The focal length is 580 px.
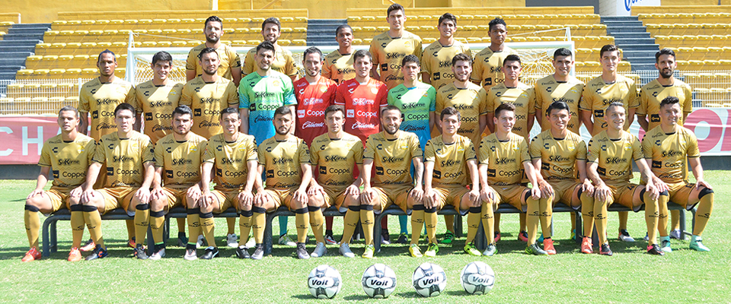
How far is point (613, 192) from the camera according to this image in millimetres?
5258

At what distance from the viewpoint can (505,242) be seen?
567 cm

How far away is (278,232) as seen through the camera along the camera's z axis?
637 centimetres

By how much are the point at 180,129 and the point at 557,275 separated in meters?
3.38

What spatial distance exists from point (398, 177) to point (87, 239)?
11.1 ft

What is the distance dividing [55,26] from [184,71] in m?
6.67

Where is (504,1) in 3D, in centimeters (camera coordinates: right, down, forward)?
(441, -477, 1844)

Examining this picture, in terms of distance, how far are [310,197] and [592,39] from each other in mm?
13635

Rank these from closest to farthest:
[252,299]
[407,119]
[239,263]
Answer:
[252,299]
[239,263]
[407,119]

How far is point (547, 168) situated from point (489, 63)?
4.56ft

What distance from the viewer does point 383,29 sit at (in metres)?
16.4

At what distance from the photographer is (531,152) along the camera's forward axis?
5.33 meters

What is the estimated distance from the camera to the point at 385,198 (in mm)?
5145

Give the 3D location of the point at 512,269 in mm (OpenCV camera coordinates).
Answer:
(1112, 892, 4410)

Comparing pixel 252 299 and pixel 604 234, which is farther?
pixel 604 234

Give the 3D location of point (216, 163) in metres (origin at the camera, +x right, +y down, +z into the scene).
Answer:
(-1.35, 0.10, 5.28)

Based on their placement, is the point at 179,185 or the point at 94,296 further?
the point at 179,185

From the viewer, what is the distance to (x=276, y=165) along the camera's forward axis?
5254 mm

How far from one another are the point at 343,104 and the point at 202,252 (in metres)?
1.96

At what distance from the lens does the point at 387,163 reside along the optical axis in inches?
209

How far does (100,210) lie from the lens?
5.03 meters

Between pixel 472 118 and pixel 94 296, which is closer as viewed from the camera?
pixel 94 296

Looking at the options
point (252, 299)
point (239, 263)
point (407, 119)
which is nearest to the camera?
point (252, 299)
